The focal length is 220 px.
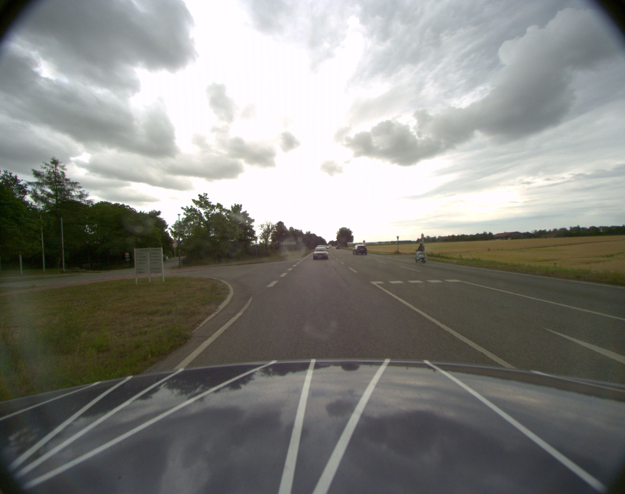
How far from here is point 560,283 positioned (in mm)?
8439

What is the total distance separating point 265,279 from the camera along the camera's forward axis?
11.7m

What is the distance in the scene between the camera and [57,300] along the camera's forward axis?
7.89 meters

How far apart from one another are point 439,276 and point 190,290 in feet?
37.6

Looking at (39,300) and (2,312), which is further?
(39,300)

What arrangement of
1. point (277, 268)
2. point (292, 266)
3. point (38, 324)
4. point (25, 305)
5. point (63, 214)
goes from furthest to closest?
point (63, 214), point (292, 266), point (277, 268), point (25, 305), point (38, 324)

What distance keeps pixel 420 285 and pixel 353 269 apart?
20.4ft

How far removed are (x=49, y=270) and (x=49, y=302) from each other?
32.4 meters

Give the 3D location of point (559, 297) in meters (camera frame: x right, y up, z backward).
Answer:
(7.23, -1.40, -6.45)

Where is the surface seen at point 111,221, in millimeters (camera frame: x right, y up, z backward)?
(-37332, 5245, -40590)

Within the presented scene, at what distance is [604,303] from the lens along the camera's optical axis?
578cm

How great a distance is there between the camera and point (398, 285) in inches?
348

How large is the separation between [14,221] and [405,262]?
116 feet

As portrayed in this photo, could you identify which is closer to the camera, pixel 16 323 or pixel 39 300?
pixel 16 323

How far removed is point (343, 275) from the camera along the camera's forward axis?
12.1 m

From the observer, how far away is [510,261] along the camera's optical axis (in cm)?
1823

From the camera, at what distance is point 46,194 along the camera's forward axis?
1155 inches

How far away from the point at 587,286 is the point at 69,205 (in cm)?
5128

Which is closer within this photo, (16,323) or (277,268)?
(16,323)

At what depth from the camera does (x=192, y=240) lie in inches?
1123

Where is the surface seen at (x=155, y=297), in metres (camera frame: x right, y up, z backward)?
(-5.47, -1.67, -7.61)

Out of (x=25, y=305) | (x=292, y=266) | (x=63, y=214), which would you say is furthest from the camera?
(x=63, y=214)

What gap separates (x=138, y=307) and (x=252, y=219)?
35718mm
